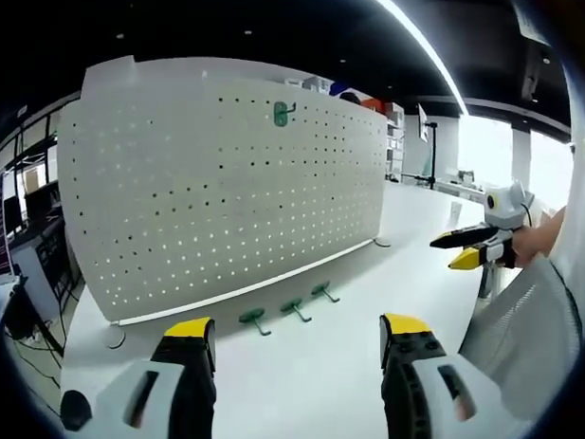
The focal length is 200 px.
In camera coordinates, the spot at pixel x=421, y=104 has a depth of 382.4 cm.
The estimated distance from the spot at pixel x=421, y=104 to the spot at pixel x=150, y=285 is 597.1 cm.
The spot at pixel x=150, y=285 has a depth from the camera of 25.0 cm.
The spot at pixel x=303, y=147 has a depth from the camera of 34.8 cm.
The spot at pixel x=218, y=386 has a depth from the camera of 17.0 cm.
